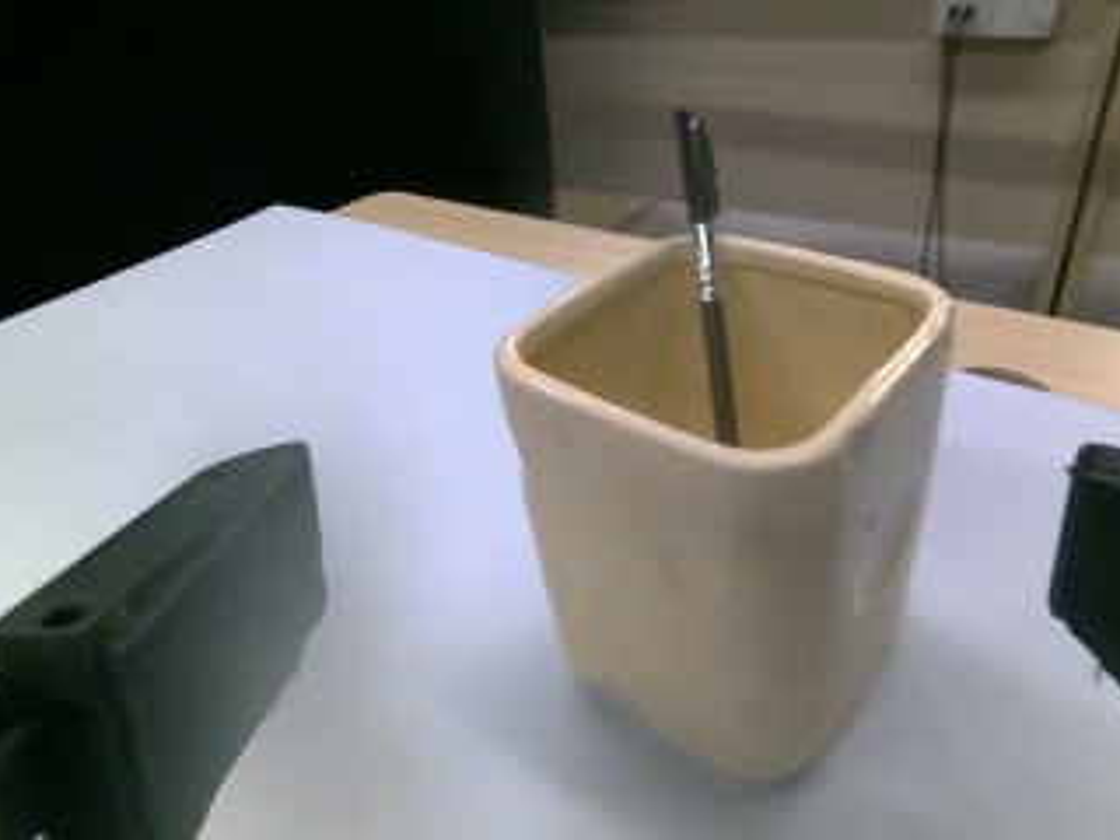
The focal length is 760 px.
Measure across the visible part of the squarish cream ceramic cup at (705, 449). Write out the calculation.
True size ~ 12.7 cm
Edges: (647, 720), (751, 241)
Size in the image = sqrt((751 - 647)**2 + (720 - 241)**2) = 490 px
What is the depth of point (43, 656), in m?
0.06
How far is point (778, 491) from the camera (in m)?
0.13
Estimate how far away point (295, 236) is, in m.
0.55
